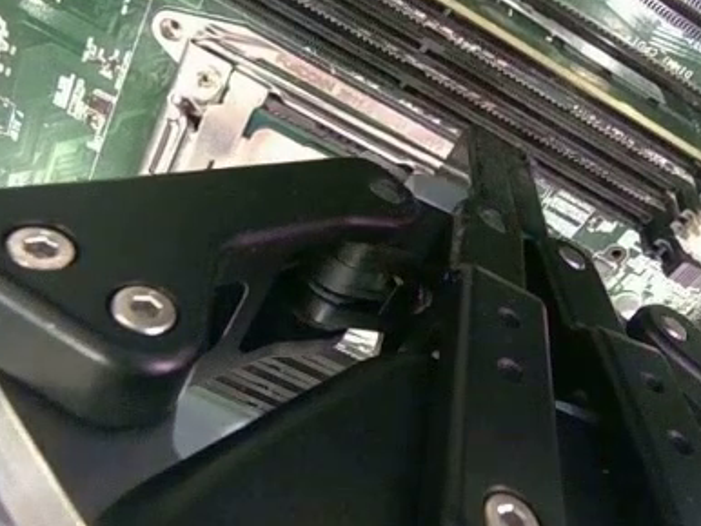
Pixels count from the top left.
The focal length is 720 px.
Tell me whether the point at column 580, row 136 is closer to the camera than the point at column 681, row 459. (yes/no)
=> no
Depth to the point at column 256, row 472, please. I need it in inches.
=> 2.6 in
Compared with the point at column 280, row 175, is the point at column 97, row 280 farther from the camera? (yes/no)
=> no
